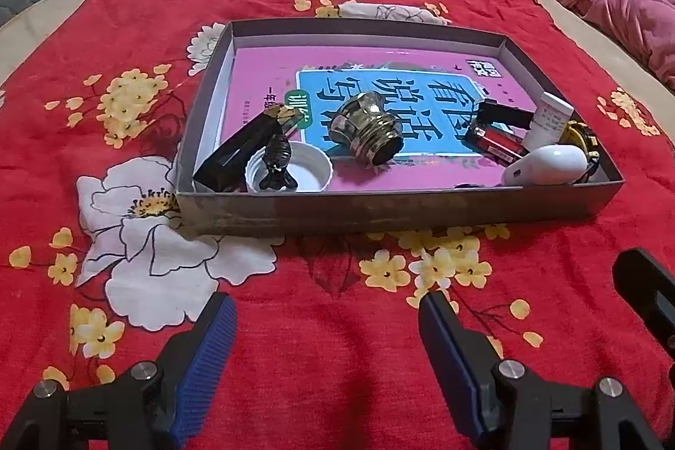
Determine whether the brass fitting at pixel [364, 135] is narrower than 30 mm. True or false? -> False.
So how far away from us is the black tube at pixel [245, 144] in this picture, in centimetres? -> 21.0 cm.
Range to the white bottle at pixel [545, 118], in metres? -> 0.224 m.
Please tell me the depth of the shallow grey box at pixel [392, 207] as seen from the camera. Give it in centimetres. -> 19.3 cm.
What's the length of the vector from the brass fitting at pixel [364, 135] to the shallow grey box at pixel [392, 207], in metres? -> 0.047 m.
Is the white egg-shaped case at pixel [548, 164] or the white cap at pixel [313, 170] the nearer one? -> The white egg-shaped case.
